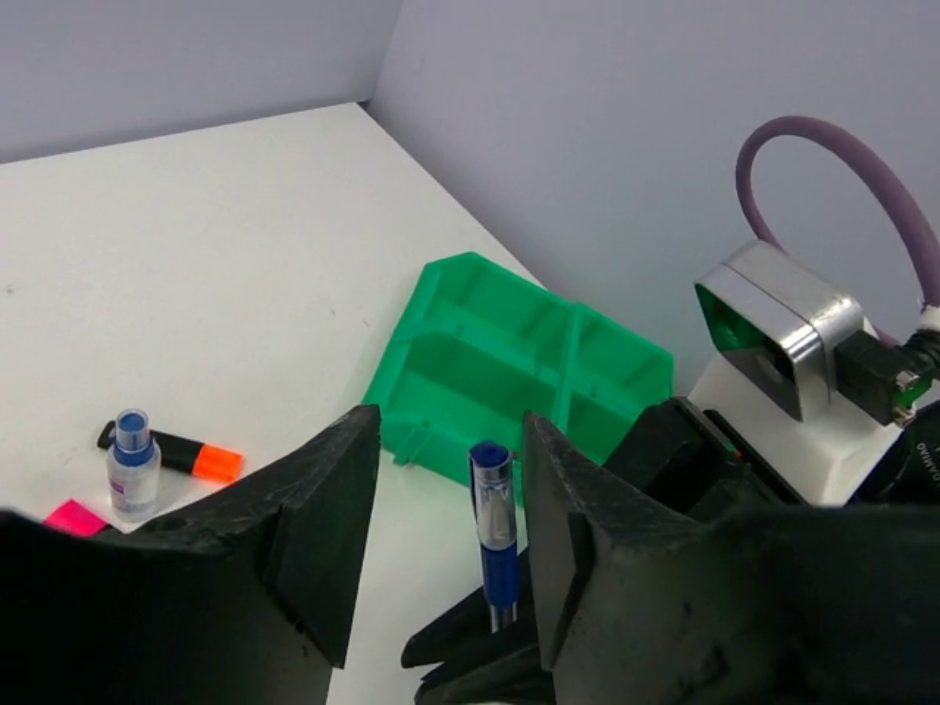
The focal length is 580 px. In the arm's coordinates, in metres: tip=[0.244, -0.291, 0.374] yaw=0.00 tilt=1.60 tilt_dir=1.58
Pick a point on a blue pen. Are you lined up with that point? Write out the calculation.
Blue pen: pixel (491, 461)
Spot straight below the gripper: (247, 688)
Gap right in the image: about 0.009 m
Gap up in the image: about -0.014 m, ignoring height (the point only appears above the landing spot because of the viewpoint)
Image right, in the arm's axes = (cos(yaw), sin(yaw)) = (cos(0.00), sin(0.00)) = (1.000, 0.000)
Image up, in the arm's axes = (-sin(yaw), cos(yaw)) = (0.000, 1.000)
Move = gap right * image right + gap up * image up = 0.009 * (1.000, 0.000) + (-0.014) * (0.000, 1.000) = (0.009, -0.014) m
New position = tip + move = (0.244, -0.291) + (0.009, -0.014) = (0.253, -0.305) m
Distance to move = sqrt(0.009^2 + (-0.014)^2) = 0.017 m
Lined up (within 0.02 m)? 0.017 < 0.02, so yes
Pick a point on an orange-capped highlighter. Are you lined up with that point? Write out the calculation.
Orange-capped highlighter: pixel (207, 461)
Spot straight below the gripper: (247, 688)
Gap right in the image: about -0.071 m
Gap up in the image: about 0.150 m
Image right, in the arm's axes = (cos(yaw), sin(yaw)) = (cos(0.00), sin(0.00)) = (1.000, 0.000)
Image up, in the arm's axes = (-sin(yaw), cos(yaw)) = (0.000, 1.000)
Move = gap right * image right + gap up * image up = -0.071 * (1.000, 0.000) + 0.150 * (0.000, 1.000) = (-0.071, 0.150) m
New position = tip + move = (0.244, -0.291) + (-0.071, 0.150) = (0.173, -0.141) m
Distance to move = sqrt((-0.071)^2 + 0.150^2) = 0.166 m
Lined up (within 0.02 m)? 0.166 >= 0.02, so no
